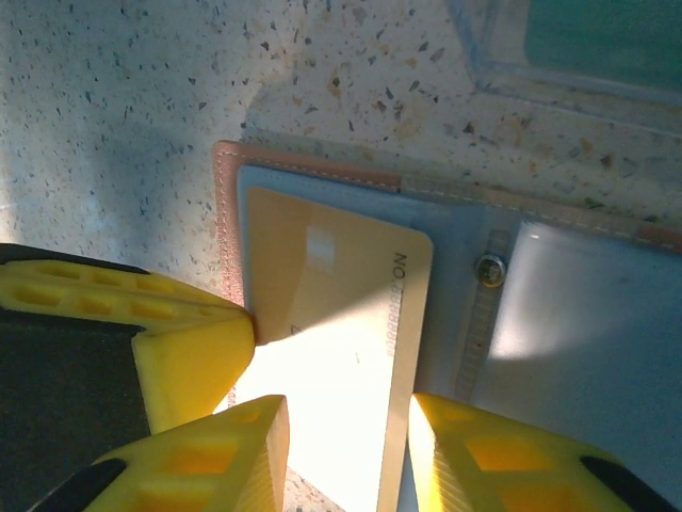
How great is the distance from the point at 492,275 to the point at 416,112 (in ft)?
0.121

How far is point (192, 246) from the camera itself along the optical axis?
0.145 meters

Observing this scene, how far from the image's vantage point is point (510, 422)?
0.242 ft

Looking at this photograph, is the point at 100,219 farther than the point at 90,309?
Yes

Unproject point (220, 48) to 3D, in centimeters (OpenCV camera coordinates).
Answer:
(-3.3, -5.7, 11.1)

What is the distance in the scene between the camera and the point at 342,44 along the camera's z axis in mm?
90

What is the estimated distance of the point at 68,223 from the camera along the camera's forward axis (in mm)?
199

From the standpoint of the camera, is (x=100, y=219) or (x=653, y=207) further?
(x=100, y=219)

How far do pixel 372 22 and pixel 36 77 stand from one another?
0.543ft

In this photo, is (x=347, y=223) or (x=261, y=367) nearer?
(x=347, y=223)

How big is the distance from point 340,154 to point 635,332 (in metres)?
0.070

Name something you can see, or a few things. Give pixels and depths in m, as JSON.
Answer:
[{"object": "tan credit card", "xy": [341, 298], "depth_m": 0.100}]

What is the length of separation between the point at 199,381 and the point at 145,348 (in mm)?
20

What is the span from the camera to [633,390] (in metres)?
0.075

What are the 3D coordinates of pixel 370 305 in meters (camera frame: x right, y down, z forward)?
(0.006, 0.010, 0.095)

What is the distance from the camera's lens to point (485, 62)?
0.075 m

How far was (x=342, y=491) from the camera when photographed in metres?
0.122

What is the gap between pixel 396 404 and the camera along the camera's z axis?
10.0cm
